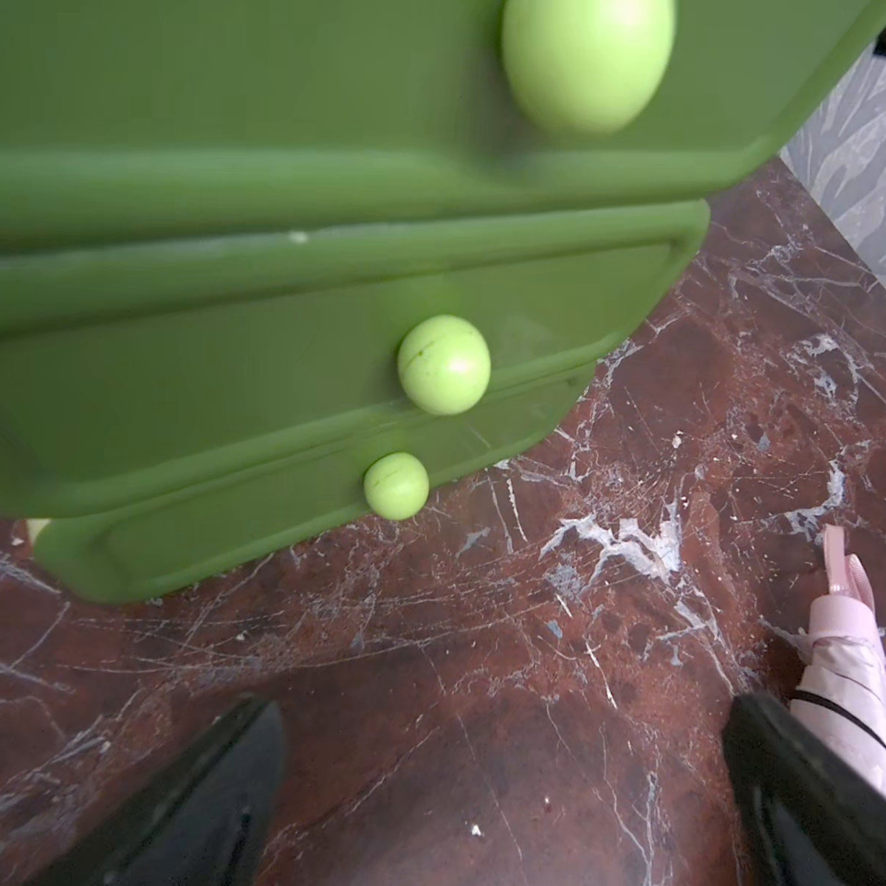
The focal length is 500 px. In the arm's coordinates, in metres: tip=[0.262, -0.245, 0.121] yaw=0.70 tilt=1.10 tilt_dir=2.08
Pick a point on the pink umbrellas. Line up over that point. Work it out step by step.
Pink umbrellas: at (847, 674)
Where the gripper would land: (397, 760)
Gap right in the picture ≈ 0.189 m
Gap up in the picture ≈ 0.032 m
Picture right, in the arm's axes = (cos(yaw), sin(yaw)) = (cos(0.70), sin(0.70)) = (0.765, 0.644)
Picture up, in the arm's axes = (-sin(yaw), cos(yaw)) = (-0.644, 0.765)
Move = gap right · picture right + gap up · picture up = 0.189 · (0.765, 0.644) + 0.032 · (-0.644, 0.765) = (0.124, 0.146) m
Goal = tip + move = (0.262, -0.245) + (0.124, 0.146) = (0.386, -0.099) m
Length of the move = √(0.124² + 0.146²) = 0.192 m
Lined up before the move (within 0.02 m)? 0.192 ≥ 0.02, so no
